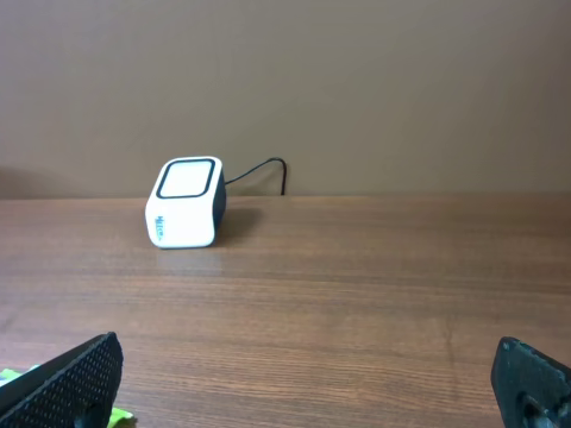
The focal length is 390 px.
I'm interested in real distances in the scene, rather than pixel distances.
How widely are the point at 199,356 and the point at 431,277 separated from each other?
246 millimetres

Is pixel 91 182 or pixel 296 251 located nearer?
pixel 296 251

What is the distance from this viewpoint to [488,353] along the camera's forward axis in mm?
308

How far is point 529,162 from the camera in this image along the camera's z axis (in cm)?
54.5

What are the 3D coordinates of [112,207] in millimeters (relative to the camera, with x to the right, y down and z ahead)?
(-288, -11, 660)

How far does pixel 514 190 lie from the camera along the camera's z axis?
1.864 feet

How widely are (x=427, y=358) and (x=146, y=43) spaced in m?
0.555

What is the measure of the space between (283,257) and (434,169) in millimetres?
281

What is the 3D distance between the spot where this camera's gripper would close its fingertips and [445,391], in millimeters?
241

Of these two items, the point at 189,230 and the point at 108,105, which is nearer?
the point at 189,230

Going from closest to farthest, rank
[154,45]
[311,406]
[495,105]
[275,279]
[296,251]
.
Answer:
[311,406]
[275,279]
[296,251]
[495,105]
[154,45]

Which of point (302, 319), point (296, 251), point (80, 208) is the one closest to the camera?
point (302, 319)

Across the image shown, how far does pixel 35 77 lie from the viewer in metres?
0.633

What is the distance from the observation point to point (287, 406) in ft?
0.944

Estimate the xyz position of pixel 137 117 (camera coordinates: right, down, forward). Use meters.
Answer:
(-0.236, -0.156, 0.630)

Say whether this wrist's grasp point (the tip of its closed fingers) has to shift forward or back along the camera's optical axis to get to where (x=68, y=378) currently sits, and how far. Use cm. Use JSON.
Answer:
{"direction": "back", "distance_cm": 1.8}

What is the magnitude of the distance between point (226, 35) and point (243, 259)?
0.319 metres

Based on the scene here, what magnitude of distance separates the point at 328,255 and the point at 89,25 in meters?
0.486

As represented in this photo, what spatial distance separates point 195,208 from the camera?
0.492 meters

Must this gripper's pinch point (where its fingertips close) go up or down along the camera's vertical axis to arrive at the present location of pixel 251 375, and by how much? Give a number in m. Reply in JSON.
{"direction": "down", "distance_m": 0.097}

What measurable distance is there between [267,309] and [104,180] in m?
0.458

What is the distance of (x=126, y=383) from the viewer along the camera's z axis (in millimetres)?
324

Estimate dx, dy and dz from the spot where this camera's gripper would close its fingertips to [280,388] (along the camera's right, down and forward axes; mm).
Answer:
(-9, 102, 208)

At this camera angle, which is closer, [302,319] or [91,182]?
[302,319]

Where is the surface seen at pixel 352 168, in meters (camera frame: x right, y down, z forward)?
(0.106, -0.072, 0.600)

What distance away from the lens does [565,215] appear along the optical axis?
1.607 ft

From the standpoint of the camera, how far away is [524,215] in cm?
50.0
